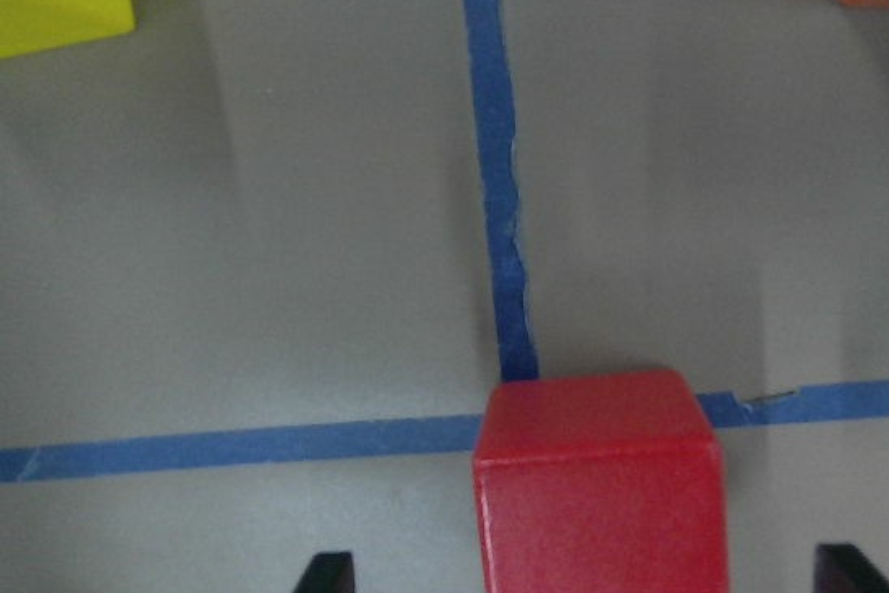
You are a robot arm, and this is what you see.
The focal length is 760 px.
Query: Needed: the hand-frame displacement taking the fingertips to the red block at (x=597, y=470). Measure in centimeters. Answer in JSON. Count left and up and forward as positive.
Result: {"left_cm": -0.3, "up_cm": 2.4, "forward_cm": -0.8}
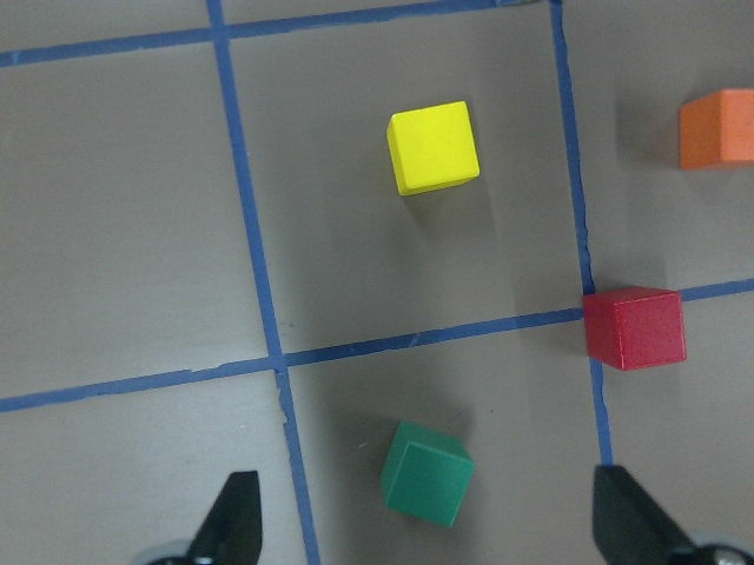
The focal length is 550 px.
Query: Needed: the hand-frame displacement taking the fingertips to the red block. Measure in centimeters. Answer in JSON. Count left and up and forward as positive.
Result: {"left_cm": -15.9, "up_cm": 0.6, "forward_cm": 21.6}
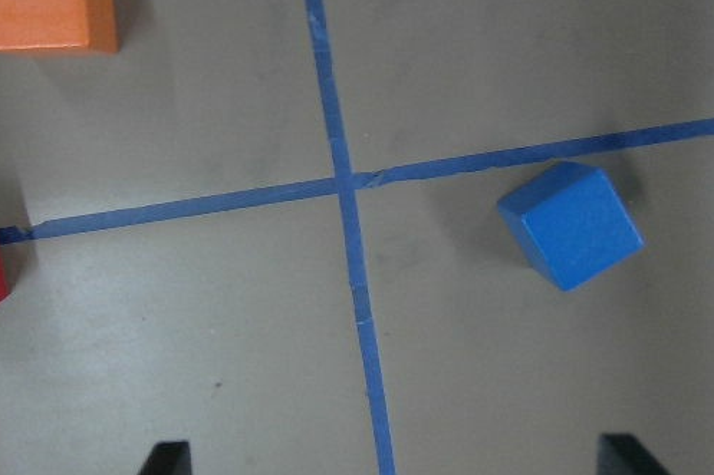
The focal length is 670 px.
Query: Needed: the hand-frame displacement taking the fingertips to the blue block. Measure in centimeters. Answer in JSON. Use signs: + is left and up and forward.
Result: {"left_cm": -10.6, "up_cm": 3.3, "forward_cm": 19.0}
